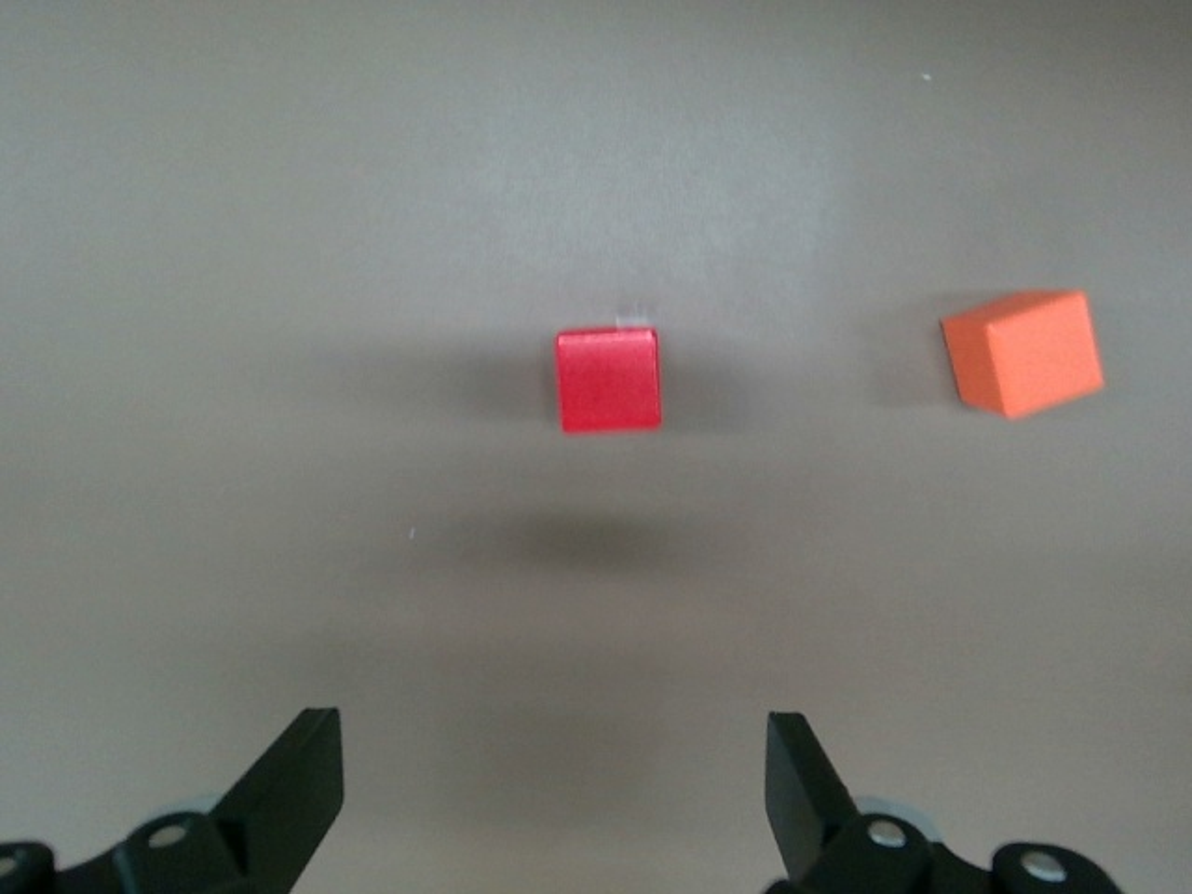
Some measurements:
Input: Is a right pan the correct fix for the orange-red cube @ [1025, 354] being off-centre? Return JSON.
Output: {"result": "yes"}
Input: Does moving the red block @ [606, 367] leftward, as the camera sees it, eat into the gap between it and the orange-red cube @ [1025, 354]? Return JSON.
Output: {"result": "no"}
